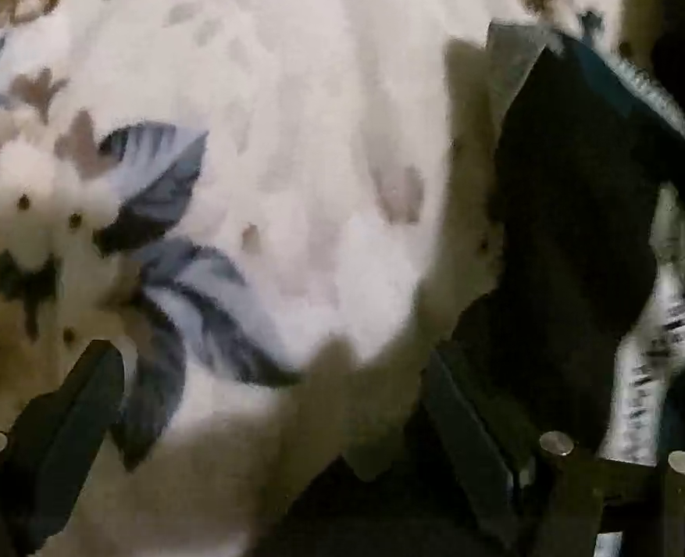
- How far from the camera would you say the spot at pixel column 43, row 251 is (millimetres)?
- I'd say 140 millimetres.
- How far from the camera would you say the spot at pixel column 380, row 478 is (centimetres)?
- That's 15.4 centimetres.
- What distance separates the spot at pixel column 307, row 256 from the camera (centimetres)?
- 16.5 centimetres or so.
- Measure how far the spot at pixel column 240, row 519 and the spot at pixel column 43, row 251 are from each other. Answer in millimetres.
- I'd say 113 millimetres.
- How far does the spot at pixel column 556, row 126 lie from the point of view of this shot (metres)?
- 0.168 metres.
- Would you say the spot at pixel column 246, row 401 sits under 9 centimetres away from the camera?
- nope
